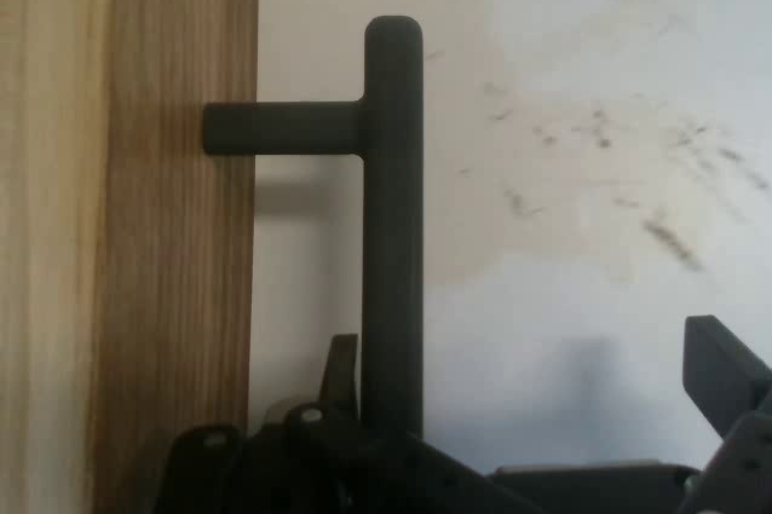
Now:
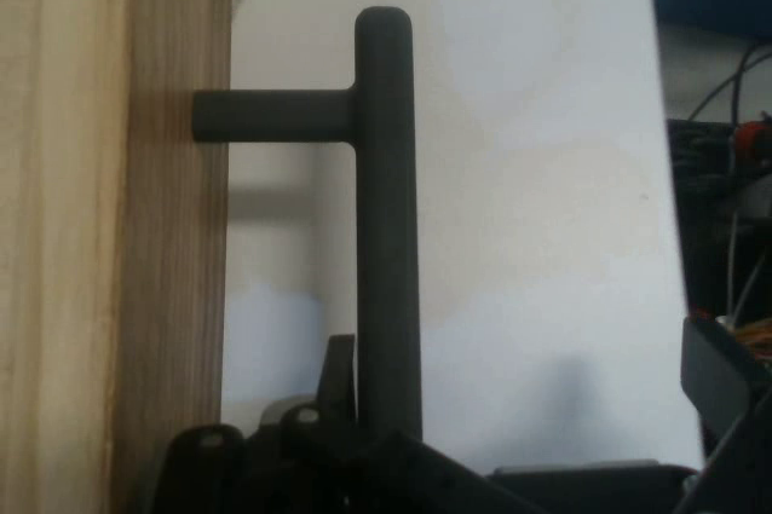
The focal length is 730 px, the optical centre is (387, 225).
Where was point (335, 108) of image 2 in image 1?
moved
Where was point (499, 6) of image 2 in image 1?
out of view
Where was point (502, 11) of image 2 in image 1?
out of view
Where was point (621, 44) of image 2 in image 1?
out of view
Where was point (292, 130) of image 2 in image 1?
moved
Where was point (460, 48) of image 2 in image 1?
out of view
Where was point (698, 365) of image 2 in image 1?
on the gripper
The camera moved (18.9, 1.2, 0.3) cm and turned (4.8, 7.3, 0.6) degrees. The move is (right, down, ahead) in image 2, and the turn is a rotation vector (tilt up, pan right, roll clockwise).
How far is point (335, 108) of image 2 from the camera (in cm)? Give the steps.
Match in image 1: it moved, so can't triangulate
Estimated depth ~ 15.9 cm
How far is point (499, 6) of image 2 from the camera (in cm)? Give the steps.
Match in image 1: out of view, so can't triangulate
Estimated depth ~ 27.3 cm
